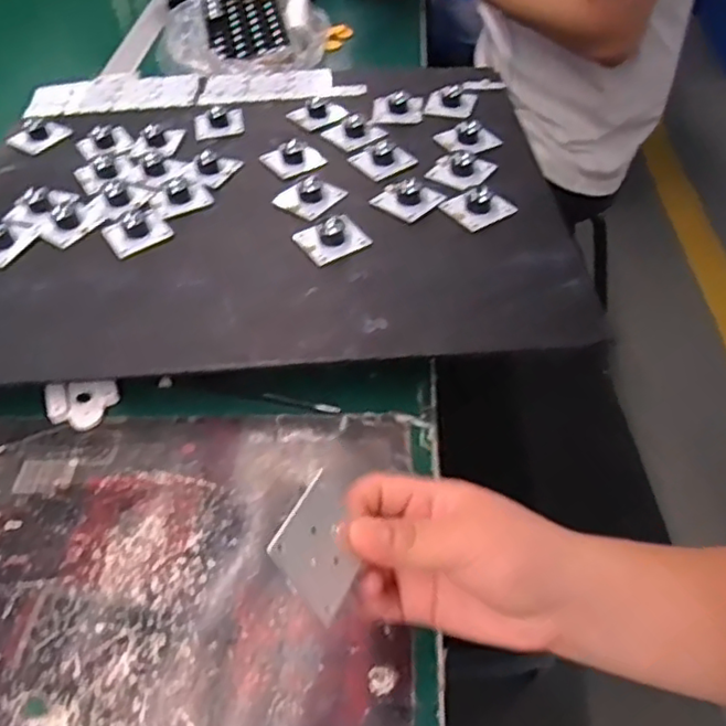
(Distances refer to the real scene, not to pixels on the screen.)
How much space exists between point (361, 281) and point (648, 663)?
0.29 m

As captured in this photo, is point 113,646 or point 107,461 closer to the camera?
point 113,646

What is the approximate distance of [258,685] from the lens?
1.099 feet

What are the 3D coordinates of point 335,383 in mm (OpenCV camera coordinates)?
(-18, 14, 461)

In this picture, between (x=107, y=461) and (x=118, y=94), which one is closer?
(x=107, y=461)

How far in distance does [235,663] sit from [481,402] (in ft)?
1.89

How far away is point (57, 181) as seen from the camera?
596 mm

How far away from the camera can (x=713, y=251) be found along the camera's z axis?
1.87 metres

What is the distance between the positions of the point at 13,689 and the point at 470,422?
0.62 m

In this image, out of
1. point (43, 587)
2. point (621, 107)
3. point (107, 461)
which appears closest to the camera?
point (43, 587)

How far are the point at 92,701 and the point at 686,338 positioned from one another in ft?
4.74

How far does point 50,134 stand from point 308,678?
0.55 metres

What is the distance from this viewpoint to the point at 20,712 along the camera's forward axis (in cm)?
33.2

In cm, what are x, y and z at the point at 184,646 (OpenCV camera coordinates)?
(-9.1, 14.5, 34.9)

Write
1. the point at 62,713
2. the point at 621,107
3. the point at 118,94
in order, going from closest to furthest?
1. the point at 62,713
2. the point at 118,94
3. the point at 621,107

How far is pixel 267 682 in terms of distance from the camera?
336mm

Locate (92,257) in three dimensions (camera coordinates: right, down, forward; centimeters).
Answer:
(-20.5, -8.0, 51.5)

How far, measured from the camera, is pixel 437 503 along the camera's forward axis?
311 mm

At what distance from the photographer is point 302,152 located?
59.3 centimetres

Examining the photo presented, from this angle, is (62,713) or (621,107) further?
(621,107)

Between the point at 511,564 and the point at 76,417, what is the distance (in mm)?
304

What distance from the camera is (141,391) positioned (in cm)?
46.7

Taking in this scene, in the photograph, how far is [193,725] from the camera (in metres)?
0.32
